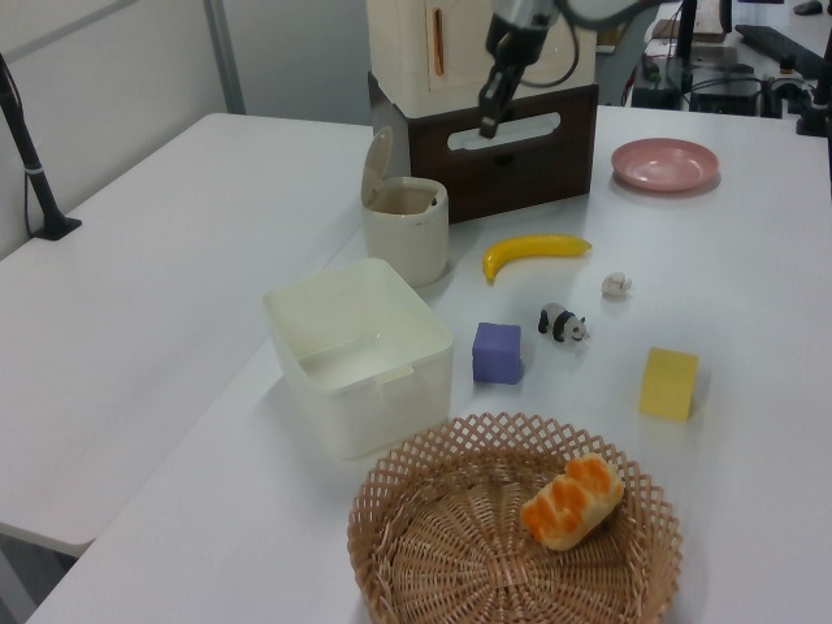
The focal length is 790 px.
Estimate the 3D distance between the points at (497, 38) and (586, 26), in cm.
16.1
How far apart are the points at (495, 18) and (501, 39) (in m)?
0.028
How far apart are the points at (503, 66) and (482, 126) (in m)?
0.110
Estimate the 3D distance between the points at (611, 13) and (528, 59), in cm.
18.3
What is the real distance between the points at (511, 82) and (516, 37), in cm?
7.1
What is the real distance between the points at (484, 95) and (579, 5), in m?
0.208
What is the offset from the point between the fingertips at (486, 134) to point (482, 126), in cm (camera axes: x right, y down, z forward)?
-0.7, -0.6, -2.1
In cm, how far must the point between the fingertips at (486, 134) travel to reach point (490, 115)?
5.8
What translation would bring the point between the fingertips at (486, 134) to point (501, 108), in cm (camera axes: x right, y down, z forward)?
1.5, -2.4, -5.1
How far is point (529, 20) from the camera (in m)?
0.973
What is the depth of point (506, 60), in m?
1.021
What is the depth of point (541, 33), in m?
1.008
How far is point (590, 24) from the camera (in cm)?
86.9
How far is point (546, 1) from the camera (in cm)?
95.9
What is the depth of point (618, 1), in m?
0.839
